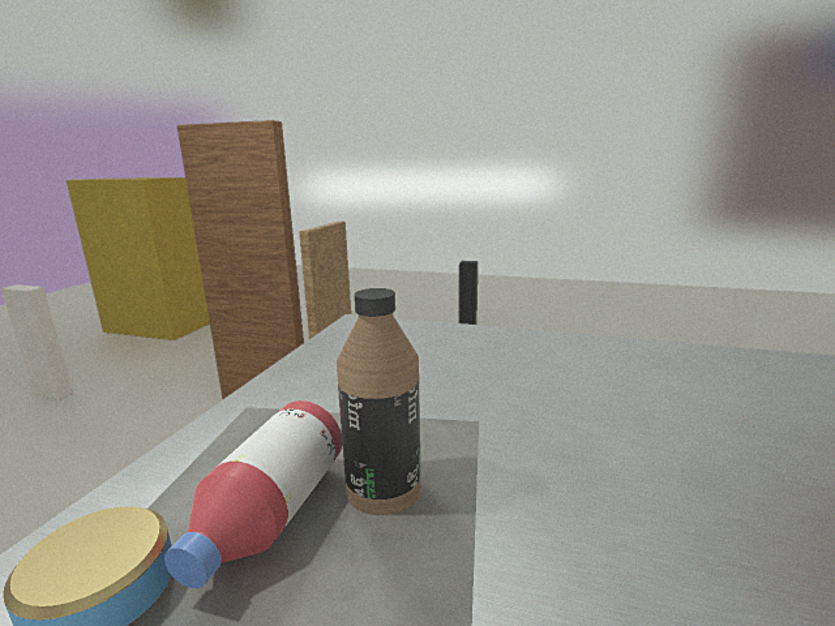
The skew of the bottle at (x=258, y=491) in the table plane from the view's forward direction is 17 degrees.
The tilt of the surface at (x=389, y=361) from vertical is 29 degrees.
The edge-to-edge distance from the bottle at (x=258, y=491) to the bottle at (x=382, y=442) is 0.4 inches.
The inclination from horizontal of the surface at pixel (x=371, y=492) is 90 degrees.
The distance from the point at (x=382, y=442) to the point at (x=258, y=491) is 3.5 inches.
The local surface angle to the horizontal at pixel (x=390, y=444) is 90 degrees.
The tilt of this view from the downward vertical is 72 degrees.
